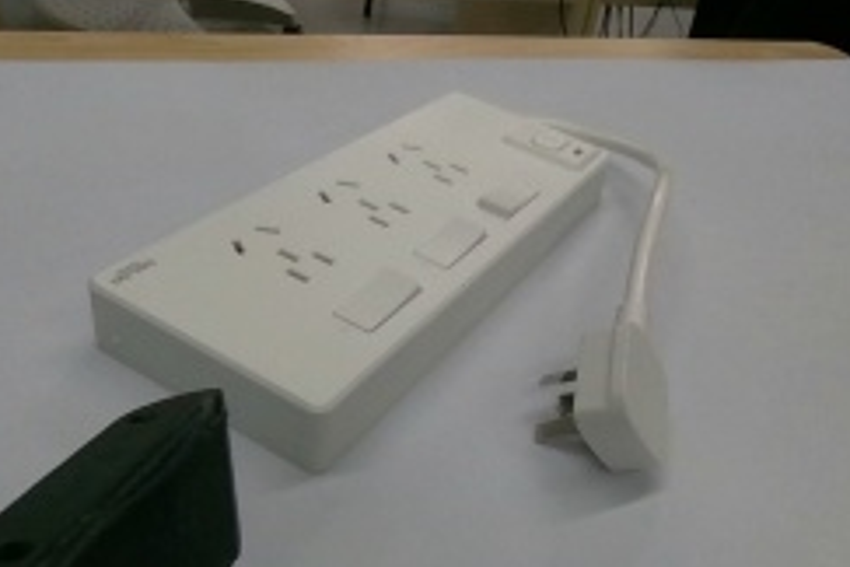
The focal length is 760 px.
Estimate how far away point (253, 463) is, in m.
0.21
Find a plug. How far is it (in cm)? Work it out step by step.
Position in the image: (613, 404)
Endpoints: (601, 334), (601, 460)
Span in pixels = 460 - 334 = 126 px
True span ~ 3.7 cm
Distance = focal length * true span / span in pixels = 760 * 3.7 / 126 = 22.3 cm
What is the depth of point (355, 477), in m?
0.21
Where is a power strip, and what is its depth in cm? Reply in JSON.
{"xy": [292, 306], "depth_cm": 22.5}
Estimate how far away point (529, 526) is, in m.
0.21
